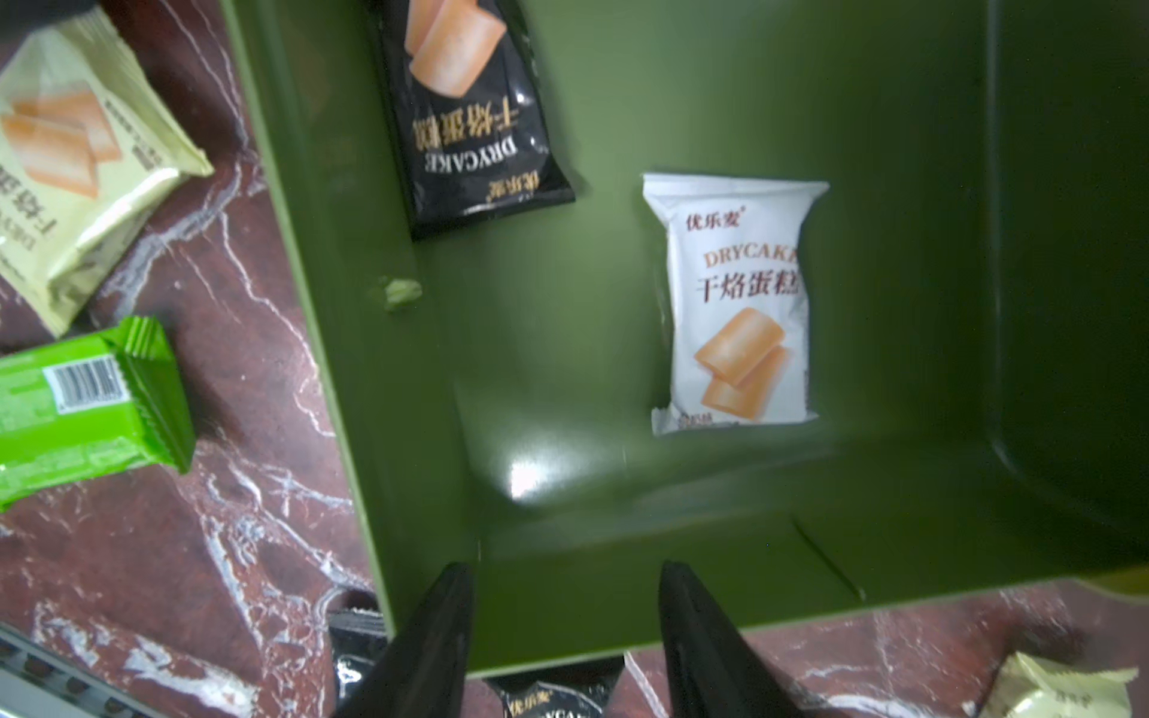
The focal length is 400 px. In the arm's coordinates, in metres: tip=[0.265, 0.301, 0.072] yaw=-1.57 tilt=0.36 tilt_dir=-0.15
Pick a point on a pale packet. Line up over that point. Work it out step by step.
Pale packet: at (97, 153)
Spot straight below the gripper: (559, 481)
Offset right in the picture ≈ -0.137 m
Offset up in the picture ≈ 0.102 m
Picture right, in the arm's axes = (cos(yaw), sin(yaw)) = (cos(-1.57), sin(-1.57)) = (0.001, -1.000)
Picture up, in the arm's axes = (-sin(yaw), cos(yaw)) = (1.000, 0.001)
Move = offset right · picture right + offset up · picture up = -0.137 · (0.001, -1.000) + 0.102 · (1.000, 0.001) = (0.102, 0.137) m
New position = tip + move = (0.265, 0.301) + (0.102, 0.137) = (0.367, 0.438) m
Length of the move = √(0.102² + 0.137²) = 0.171 m
Lined up already (within 0.02 m)? 0.171 ≥ 0.02, so no
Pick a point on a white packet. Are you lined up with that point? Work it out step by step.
White packet: at (739, 365)
Spot straight below the gripper: (559, 481)
Offset right in the picture ≈ 0.055 m
Offset up in the picture ≈ 0.044 m
Picture right, in the arm's axes = (cos(yaw), sin(yaw)) = (cos(-1.57), sin(-1.57)) = (0.001, -1.000)
Picture up, in the arm's axes = (-sin(yaw), cos(yaw)) = (1.000, 0.001)
Move = offset right · picture right + offset up · picture up = 0.055 · (0.001, -1.000) + 0.044 · (1.000, 0.001) = (0.044, -0.055) m
New position = tip + move = (0.265, 0.301) + (0.044, -0.055) = (0.309, 0.246) m
Length of the move = √(0.044² + (-0.055)²) = 0.070 m
Lined up (within 0.02 m)? 0.070 ≥ 0.02, so no
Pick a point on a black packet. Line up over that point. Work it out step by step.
Black packet: at (473, 143)
Spot straight below the gripper: (559, 481)
Offset right in the picture ≈ -0.027 m
Offset up in the picture ≈ 0.106 m
Picture right, in the arm's axes = (cos(yaw), sin(yaw)) = (cos(-1.57), sin(-1.57)) = (0.001, -1.000)
Picture up, in the arm's axes = (-sin(yaw), cos(yaw)) = (1.000, 0.001)
Move = offset right · picture right + offset up · picture up = -0.027 · (0.001, -1.000) + 0.106 · (1.000, 0.001) = (0.106, 0.027) m
New position = tip + move = (0.265, 0.301) + (0.106, 0.027) = (0.371, 0.328) m
Length of the move = √(0.106² + 0.027²) = 0.109 m
Lined up already (within 0.02 m)? 0.109 ≥ 0.02, so no
